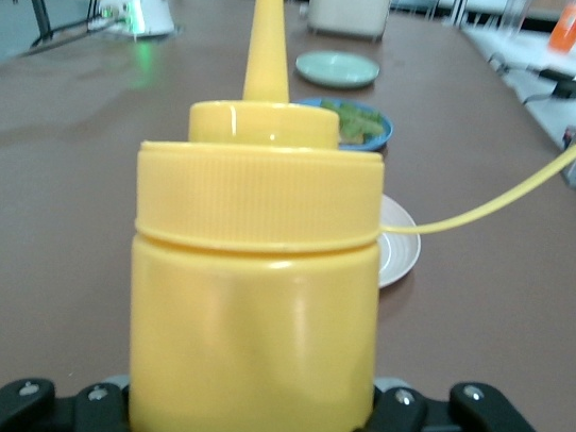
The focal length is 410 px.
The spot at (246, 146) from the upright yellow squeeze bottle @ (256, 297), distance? 2.8 cm.
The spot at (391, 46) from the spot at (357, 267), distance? 133.1 cm.
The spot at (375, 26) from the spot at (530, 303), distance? 105.4 cm.
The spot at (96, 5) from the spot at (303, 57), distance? 64.6 cm.
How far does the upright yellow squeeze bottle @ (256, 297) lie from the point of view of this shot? 7.6 cm.
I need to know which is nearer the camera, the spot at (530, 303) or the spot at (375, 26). The spot at (530, 303).
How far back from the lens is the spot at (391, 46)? 126.1 cm.
